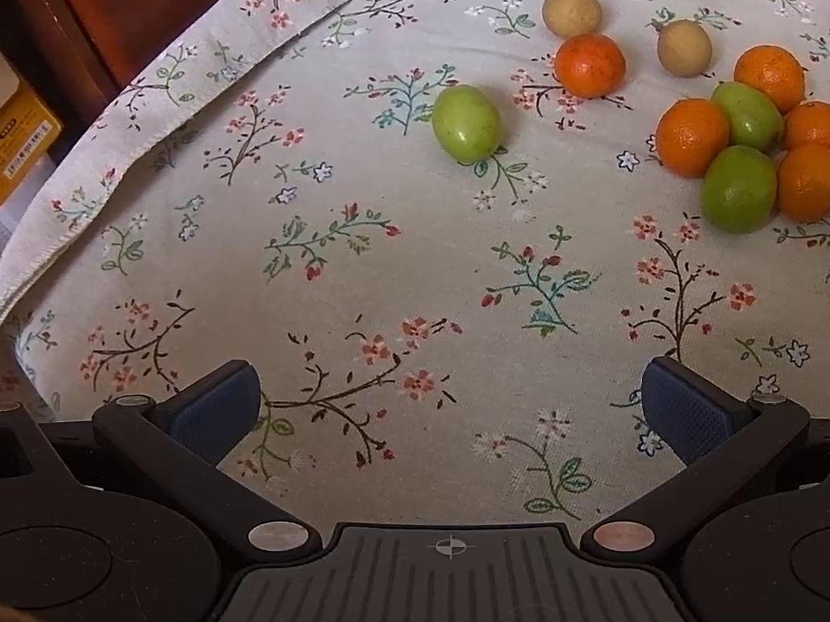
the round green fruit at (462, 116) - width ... 2.7cm
